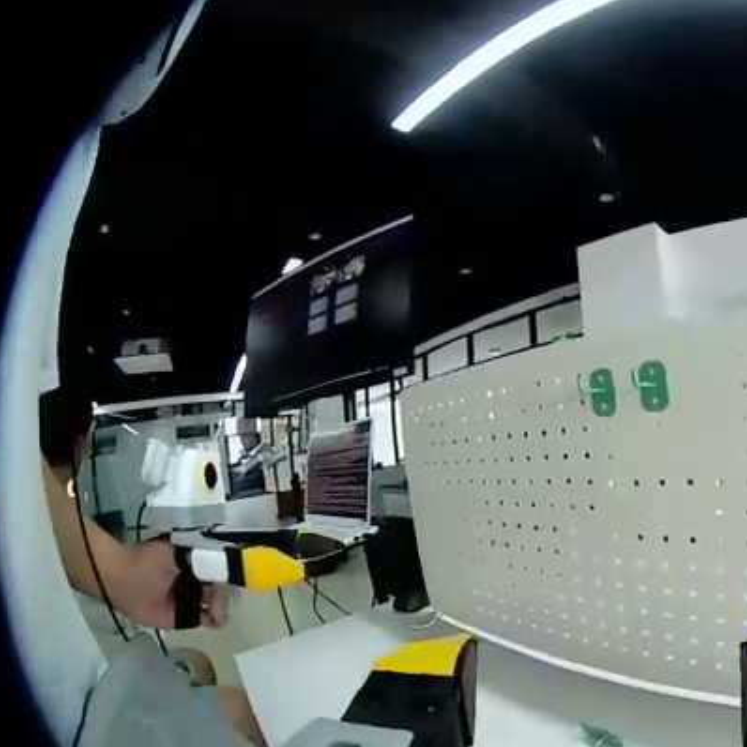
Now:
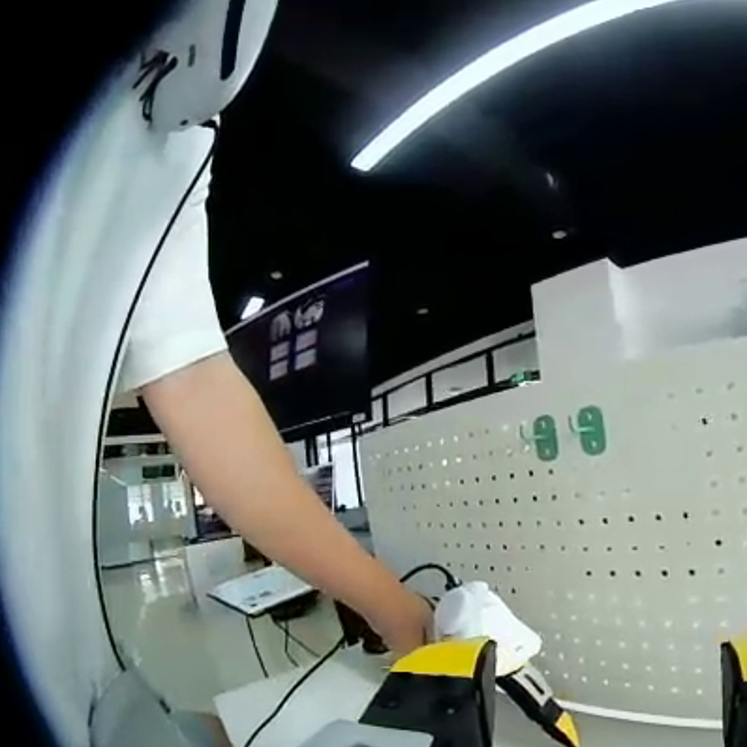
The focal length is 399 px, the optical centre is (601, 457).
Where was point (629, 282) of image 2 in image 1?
[677, 248]
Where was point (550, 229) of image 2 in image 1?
[597, 193]
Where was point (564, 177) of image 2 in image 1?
[611, 141]
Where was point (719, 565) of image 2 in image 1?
out of view
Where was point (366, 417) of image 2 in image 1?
[408, 371]
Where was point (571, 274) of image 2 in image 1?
[618, 238]
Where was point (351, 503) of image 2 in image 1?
[388, 461]
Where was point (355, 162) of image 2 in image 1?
[395, 123]
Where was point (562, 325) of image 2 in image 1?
[607, 288]
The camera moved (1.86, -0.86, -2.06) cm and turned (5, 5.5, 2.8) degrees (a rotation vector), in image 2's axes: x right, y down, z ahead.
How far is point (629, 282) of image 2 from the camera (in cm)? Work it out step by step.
Same point in image 1: (677, 248)
Lens distortion: too large to triangulate
Depth ~ 300.2 cm
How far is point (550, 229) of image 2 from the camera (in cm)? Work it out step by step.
Same point in image 1: (597, 193)
Lens distortion: too large to triangulate
Depth ~ 254.2 cm
